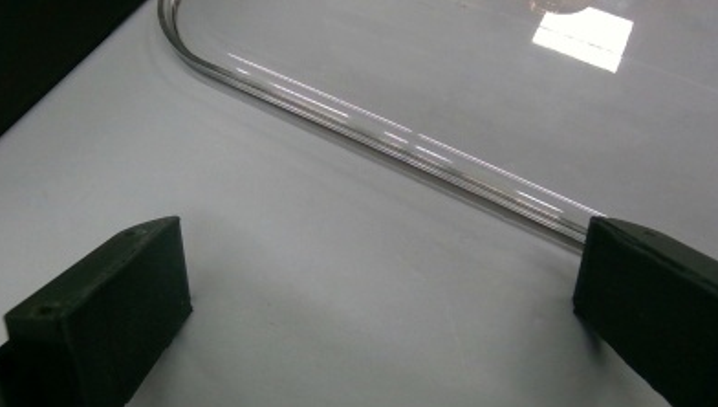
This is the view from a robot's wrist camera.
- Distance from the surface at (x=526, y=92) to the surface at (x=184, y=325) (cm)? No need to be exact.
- 15 cm
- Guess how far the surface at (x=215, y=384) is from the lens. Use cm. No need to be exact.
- 12 cm
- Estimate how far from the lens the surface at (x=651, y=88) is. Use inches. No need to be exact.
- 6 in
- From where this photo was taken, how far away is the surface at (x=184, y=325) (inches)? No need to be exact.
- 4 in
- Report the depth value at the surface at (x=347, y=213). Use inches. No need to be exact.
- 6 in
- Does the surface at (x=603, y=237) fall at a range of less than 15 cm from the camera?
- Yes
